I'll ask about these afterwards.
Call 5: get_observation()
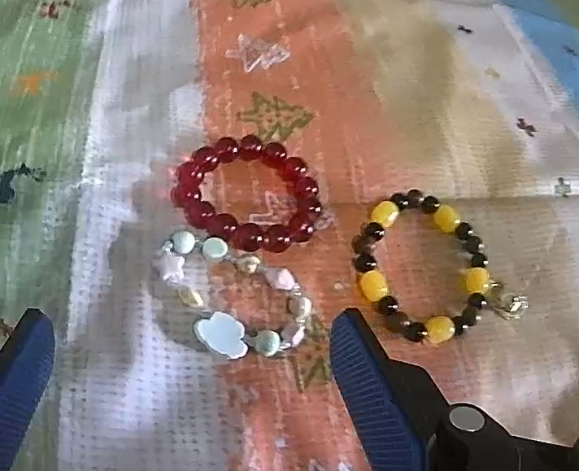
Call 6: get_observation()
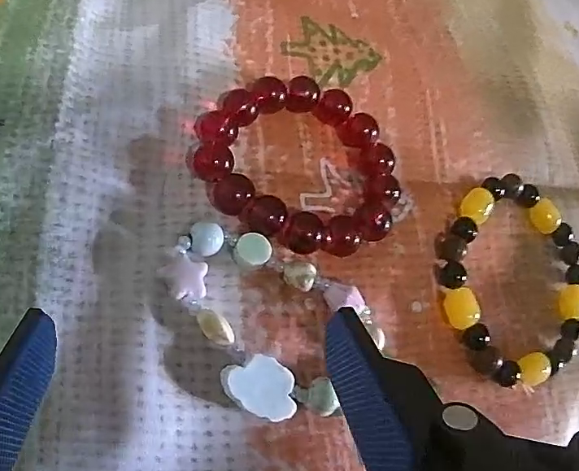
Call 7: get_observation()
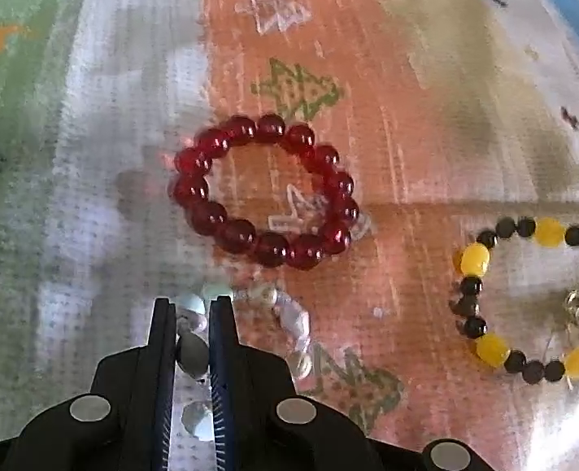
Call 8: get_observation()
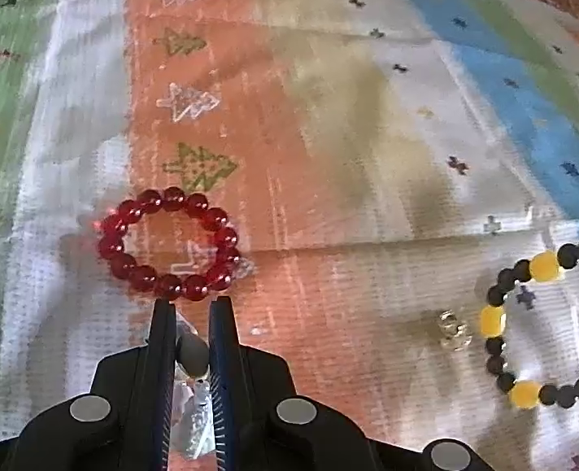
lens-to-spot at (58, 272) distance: 22.6 centimetres
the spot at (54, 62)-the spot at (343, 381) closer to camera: The spot at (343, 381)
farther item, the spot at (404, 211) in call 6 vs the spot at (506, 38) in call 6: The spot at (506, 38) in call 6
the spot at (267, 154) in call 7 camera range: 20.5 centimetres
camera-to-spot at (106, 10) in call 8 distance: 36.5 centimetres
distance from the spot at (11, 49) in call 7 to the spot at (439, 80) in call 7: 22.3 centimetres
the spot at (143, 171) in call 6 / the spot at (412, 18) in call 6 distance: 15.8 centimetres
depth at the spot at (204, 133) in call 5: 26.6 centimetres
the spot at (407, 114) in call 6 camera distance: 19.8 centimetres
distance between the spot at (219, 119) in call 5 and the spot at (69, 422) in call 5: 17.9 centimetres
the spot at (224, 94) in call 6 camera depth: 17.5 centimetres
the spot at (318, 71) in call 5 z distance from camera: 31.8 centimetres
